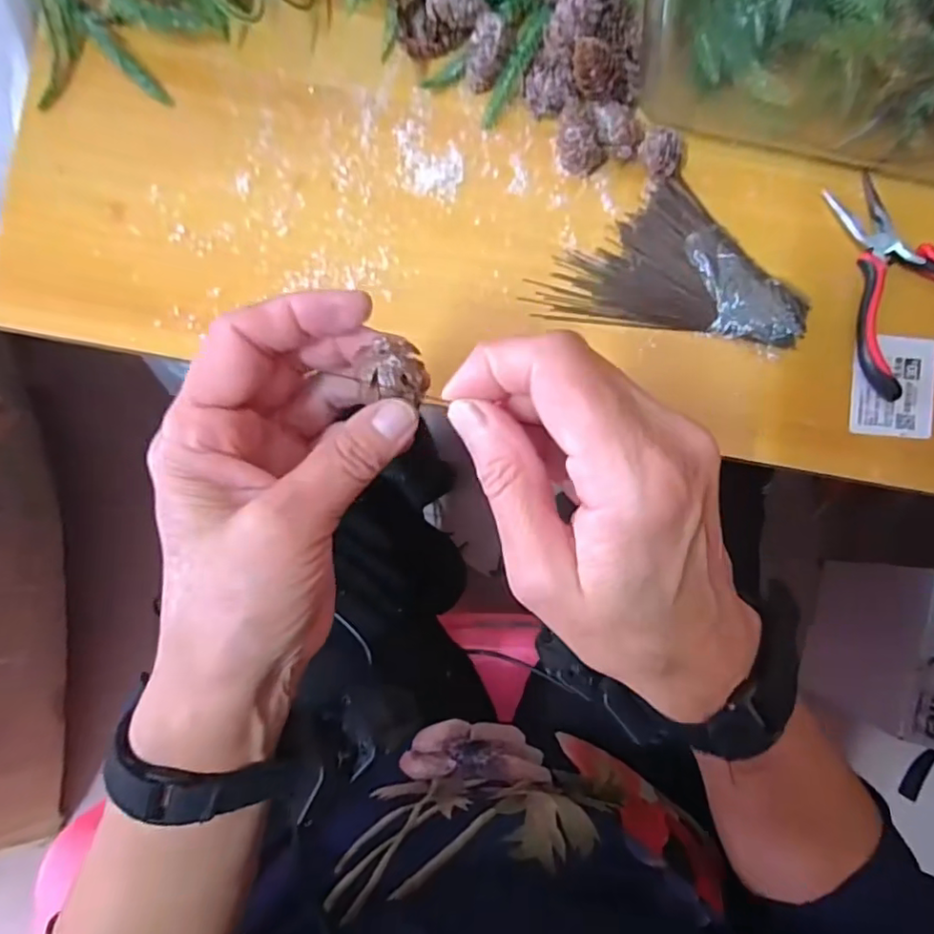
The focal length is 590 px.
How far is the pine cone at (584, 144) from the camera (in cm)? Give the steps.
Edges: (581, 103), (581, 177)
True span ≈ 4.2 cm
Apparent span = 177 - 103 = 74 px
Distance from the camera = focal length · true span / apparent span = 590 · 4.2 / 74 = 33.5 cm
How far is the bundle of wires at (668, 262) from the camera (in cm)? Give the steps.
Edges: (535, 287), (807, 322)
True span ≈ 15.7 cm
Apparent span = √((807 - 535)² + (322 - 287)²) = 274 px
Distance from the camera = focal length · true span / apparent span = 590 · 15.7 / 274 = 33.8 cm
